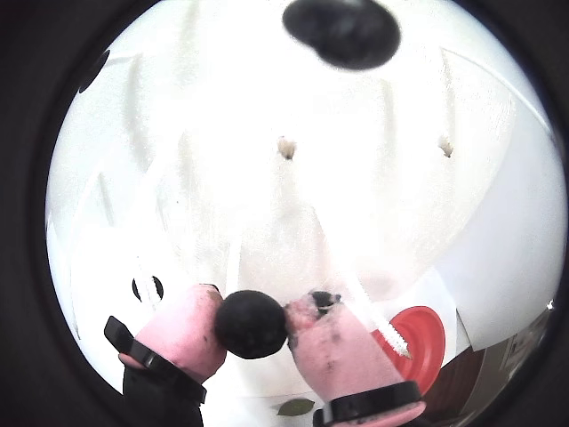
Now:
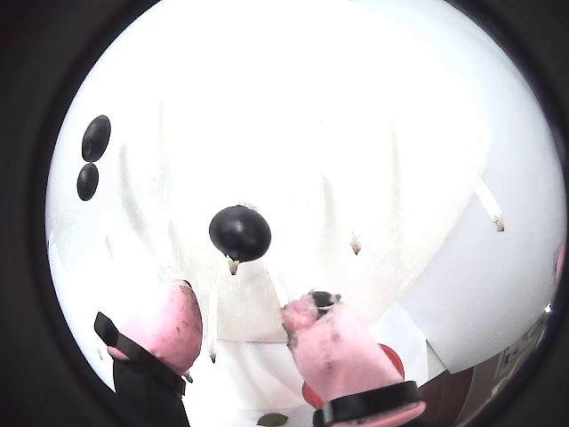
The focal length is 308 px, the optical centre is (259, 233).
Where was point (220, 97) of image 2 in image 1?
out of view
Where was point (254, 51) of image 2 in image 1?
out of view
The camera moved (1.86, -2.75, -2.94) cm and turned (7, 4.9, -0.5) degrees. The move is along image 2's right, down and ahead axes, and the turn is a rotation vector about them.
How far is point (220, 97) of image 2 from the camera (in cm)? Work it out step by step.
Match in image 1: out of view, so can't triangulate
Estimated depth ~ 13.3 cm
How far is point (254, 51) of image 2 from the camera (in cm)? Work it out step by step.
Match in image 1: out of view, so can't triangulate
Estimated depth ~ 13.3 cm
